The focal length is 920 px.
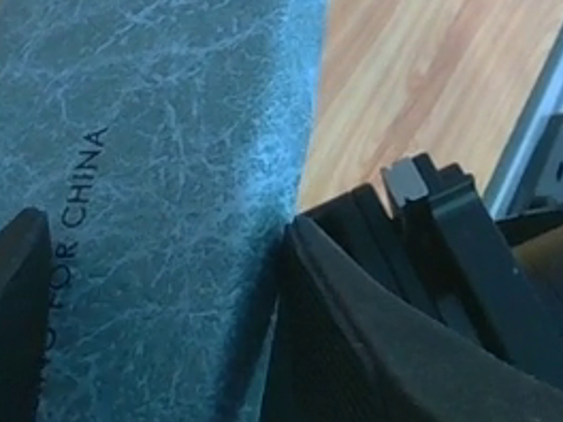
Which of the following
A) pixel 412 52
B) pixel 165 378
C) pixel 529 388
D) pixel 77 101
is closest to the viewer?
pixel 529 388

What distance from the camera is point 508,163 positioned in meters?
0.49

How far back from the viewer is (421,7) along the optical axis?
0.42 m

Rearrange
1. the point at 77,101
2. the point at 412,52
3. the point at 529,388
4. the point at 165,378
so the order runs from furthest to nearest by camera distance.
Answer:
the point at 412,52 → the point at 77,101 → the point at 165,378 → the point at 529,388

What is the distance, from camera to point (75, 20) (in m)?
0.16

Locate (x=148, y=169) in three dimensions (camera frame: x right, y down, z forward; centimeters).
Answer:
(-2.1, -0.7, 14.4)

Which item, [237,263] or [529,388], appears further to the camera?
[237,263]

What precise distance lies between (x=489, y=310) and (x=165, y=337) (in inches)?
2.99

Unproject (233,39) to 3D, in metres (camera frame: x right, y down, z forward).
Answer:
(-0.008, -0.029, 0.151)

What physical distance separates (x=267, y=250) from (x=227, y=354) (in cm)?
1.7

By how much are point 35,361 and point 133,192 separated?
0.171 feet

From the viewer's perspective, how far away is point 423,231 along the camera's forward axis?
19.1 centimetres

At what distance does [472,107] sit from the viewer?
45.3cm

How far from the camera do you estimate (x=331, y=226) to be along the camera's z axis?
0.20m

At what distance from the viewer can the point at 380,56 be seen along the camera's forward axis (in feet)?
1.26

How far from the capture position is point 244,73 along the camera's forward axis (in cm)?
14.8

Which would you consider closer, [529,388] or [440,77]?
[529,388]

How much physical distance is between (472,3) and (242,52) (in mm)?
340

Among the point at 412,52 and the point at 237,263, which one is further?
the point at 412,52

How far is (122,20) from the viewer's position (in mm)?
160

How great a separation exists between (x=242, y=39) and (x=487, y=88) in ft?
1.12

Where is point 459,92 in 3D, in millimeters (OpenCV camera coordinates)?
(82, -57, 443)

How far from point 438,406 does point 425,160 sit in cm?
11.7
